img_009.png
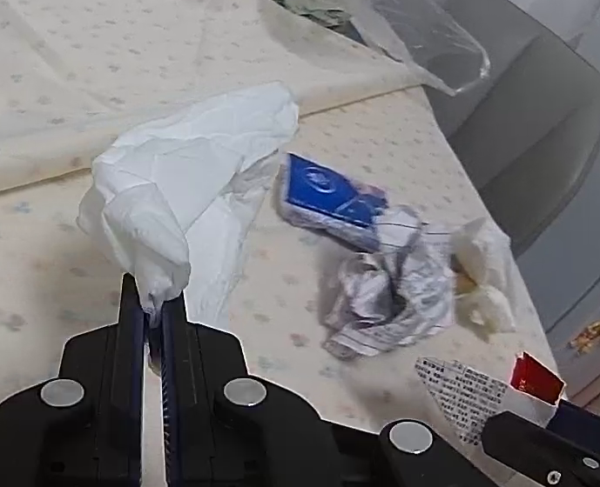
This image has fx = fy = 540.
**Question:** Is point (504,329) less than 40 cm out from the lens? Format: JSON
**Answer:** {"result": true}

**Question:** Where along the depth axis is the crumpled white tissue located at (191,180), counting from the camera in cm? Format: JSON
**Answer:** {"result_cm": 13.7}

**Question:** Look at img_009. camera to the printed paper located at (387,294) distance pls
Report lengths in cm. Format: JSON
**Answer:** {"result_cm": 24.6}

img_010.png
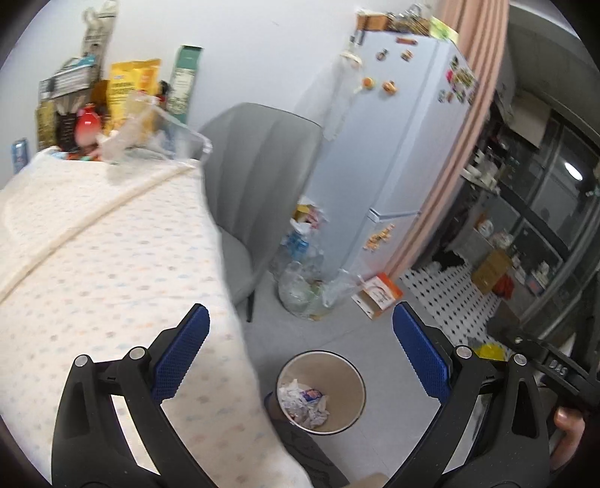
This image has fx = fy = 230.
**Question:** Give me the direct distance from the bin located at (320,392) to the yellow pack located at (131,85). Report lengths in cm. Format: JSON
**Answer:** {"result_cm": 118.7}

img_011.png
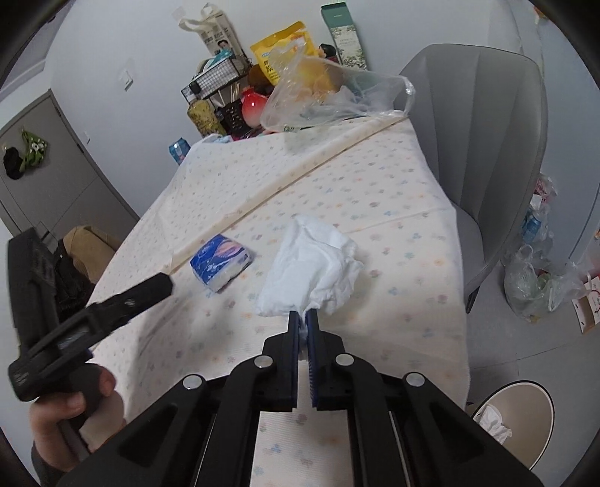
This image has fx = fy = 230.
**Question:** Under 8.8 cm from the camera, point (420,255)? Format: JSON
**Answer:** {"result": false}

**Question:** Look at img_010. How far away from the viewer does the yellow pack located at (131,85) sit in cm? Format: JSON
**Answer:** {"result_cm": 45.2}

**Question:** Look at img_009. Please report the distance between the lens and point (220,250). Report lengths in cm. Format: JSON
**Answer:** {"result_cm": 14.1}

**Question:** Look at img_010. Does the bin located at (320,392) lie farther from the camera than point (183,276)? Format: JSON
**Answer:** {"result": true}

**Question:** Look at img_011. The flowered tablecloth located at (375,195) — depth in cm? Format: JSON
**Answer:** {"result_cm": 23.2}

